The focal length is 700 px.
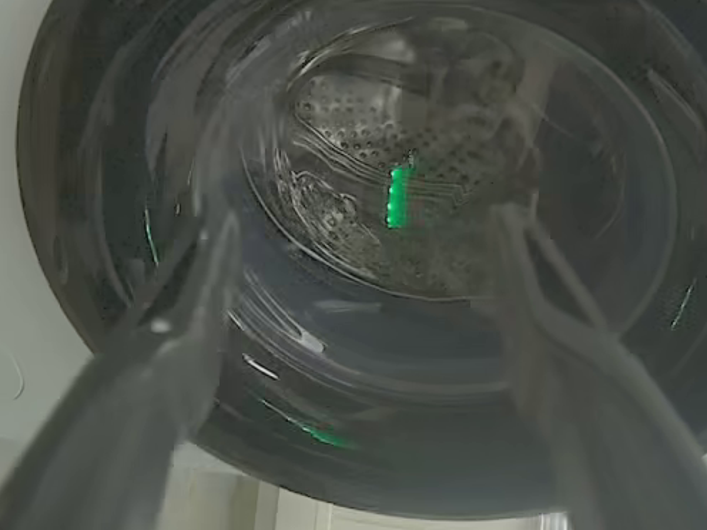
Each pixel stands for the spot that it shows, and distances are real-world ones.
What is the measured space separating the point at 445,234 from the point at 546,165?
0.302 feet

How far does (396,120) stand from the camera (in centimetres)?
46.4

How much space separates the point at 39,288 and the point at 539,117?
400 millimetres

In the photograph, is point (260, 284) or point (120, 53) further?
point (260, 284)

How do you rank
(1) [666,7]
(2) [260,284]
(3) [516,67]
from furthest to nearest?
(2) [260,284], (3) [516,67], (1) [666,7]

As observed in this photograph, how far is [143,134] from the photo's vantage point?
428 mm

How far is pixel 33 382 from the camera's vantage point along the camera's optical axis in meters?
0.627

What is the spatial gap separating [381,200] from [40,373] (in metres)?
0.341

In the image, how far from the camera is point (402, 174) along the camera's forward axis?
19.26 inches

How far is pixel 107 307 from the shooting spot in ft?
1.604

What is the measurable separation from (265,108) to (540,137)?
180 mm

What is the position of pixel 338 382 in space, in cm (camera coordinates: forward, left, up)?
(54.8, 1.1, -8.9)

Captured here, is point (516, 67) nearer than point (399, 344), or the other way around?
point (516, 67)

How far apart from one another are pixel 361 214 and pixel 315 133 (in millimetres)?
73

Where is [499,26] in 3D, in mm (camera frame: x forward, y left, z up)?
(395, -86, 140)

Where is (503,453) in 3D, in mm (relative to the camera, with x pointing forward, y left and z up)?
(521, -109, -136)

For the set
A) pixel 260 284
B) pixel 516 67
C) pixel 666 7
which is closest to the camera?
pixel 666 7

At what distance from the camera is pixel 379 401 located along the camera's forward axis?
21.54 inches

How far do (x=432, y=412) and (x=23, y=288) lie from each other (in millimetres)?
333

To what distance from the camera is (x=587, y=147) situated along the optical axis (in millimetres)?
430

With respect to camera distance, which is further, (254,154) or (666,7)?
(254,154)

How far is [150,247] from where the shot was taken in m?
0.473

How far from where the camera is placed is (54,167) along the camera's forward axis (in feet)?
1.435
